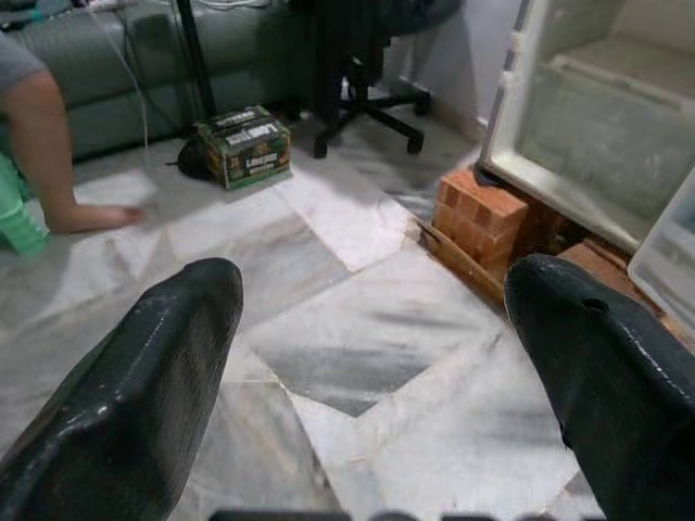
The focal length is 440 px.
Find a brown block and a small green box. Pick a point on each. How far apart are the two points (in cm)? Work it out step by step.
Brown block: at (495, 211), depth ≈ 98.9 cm
Small green box: at (247, 141), depth ≈ 126.7 cm
Difference in the image plane ≈ 66.5 cm
Depth difference = 126.7 - 98.9 = 27.8 cm
Distance = √(difference in the image plane² + depth difference²) = √(66.5² + 27.8²) = 72.1 cm
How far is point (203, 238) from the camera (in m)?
1.19
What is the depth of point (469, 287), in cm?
107.3
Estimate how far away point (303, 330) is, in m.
0.98
